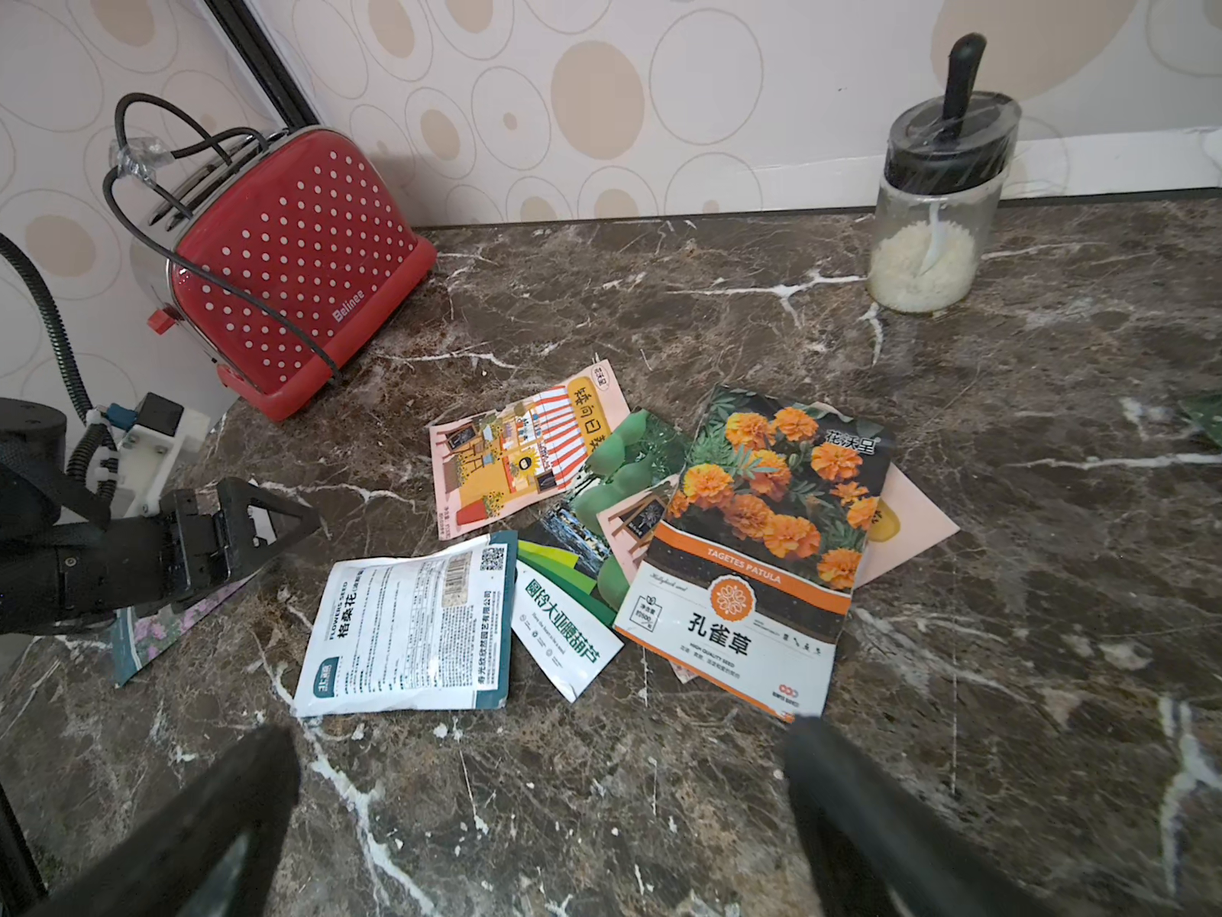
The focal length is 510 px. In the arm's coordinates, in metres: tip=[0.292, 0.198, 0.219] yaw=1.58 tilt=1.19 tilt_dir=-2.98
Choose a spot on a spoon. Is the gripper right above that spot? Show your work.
Spoon: at (933, 234)
Where the gripper would land: (697, 851)
Gap right in the image ≈ 0.207 m
Gap up in the image ≈ 0.285 m
Image right, in the arm's axes = (cos(yaw), sin(yaw)) = (cos(1.58), sin(1.58)) = (-0.009, 1.000)
Image up, in the arm's axes = (-sin(yaw), cos(yaw)) = (-1.000, -0.009)
Move = gap right × image right + gap up × image up = 0.207 × (-0.009, 1.000) + 0.285 × (-1.000, -0.009) = (-0.287, 0.204) m
Target = tip + move = (0.292, 0.198) + (-0.287, 0.204) = (0.005, 0.402) m
Length of the move = √((-0.287)² + 0.204²) = 0.352 m
Lined up (within 0.02 m)? 0.352 ≥ 0.02, so no
